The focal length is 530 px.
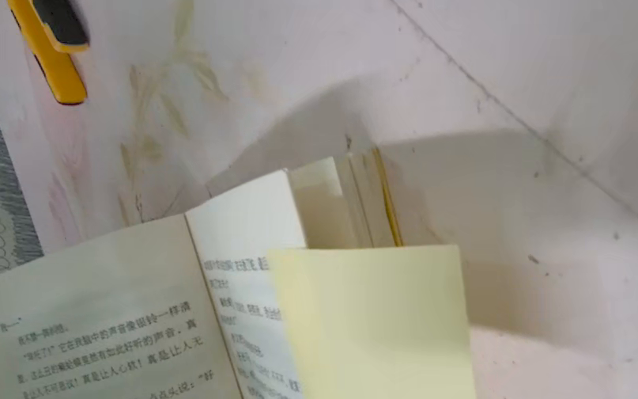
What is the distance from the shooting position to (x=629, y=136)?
0.314 feet

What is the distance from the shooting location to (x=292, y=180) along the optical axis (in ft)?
0.534

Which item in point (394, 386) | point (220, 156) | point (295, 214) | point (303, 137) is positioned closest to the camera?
point (394, 386)

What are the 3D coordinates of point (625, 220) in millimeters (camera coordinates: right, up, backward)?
(63, -3, -99)

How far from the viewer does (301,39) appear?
0.180m

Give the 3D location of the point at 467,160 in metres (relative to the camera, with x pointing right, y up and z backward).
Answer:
(0.038, 0.009, -0.131)

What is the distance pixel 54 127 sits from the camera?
18.21 inches

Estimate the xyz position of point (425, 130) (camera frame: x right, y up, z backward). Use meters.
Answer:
(0.029, 0.017, -0.142)

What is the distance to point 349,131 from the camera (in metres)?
0.168

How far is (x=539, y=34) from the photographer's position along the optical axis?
0.358 feet

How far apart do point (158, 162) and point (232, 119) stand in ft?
0.305

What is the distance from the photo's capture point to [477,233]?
5.24 inches

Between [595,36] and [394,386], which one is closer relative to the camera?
[595,36]

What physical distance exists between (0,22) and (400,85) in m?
0.456

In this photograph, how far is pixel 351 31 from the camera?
0.521 feet

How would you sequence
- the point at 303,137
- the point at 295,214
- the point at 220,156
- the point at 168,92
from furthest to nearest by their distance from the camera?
the point at 168,92 → the point at 220,156 → the point at 303,137 → the point at 295,214

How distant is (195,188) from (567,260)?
0.200 m

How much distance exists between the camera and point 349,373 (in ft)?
0.465

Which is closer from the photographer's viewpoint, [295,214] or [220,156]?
[295,214]

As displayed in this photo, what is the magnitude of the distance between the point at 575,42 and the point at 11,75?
52.2 centimetres

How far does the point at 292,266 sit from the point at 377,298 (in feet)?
0.119

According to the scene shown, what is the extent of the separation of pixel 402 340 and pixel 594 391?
0.048 metres
